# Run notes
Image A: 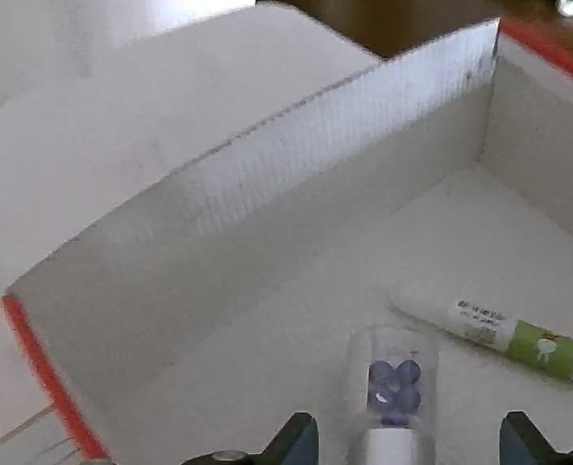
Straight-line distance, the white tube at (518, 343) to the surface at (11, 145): 387 mm.
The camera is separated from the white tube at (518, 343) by 268 mm.
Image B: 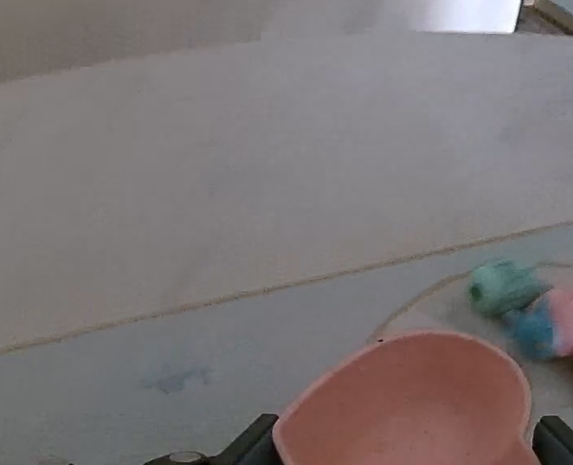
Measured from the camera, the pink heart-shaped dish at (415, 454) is 141 mm away.
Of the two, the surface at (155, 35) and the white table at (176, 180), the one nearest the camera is the white table at (176, 180).
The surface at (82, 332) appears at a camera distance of 286 mm.
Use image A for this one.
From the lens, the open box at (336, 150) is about 285 mm away.
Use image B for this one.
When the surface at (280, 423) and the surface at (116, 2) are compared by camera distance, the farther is the surface at (116, 2).
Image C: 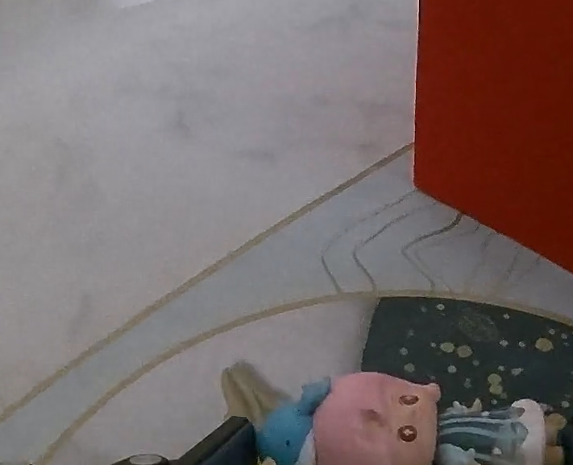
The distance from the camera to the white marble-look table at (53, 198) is 269 mm.
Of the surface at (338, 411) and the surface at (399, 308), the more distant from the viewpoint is the surface at (399, 308).
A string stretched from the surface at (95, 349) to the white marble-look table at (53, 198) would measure 99 mm.
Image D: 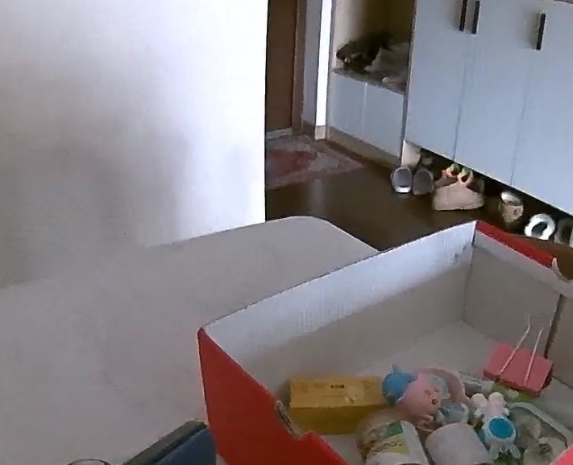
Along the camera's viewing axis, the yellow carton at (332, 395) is 420 mm out.
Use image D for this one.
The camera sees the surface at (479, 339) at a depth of 526 mm.
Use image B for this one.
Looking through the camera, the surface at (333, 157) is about 396 mm away.
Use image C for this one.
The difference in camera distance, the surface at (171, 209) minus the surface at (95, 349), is 50 mm.
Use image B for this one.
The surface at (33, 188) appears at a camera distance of 374 mm.
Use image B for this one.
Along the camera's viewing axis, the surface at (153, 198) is 363 mm out.
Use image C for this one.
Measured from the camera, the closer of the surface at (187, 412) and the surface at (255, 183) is the surface at (187, 412).
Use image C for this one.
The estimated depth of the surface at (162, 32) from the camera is 395 mm.
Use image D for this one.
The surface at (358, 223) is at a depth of 2460 mm.
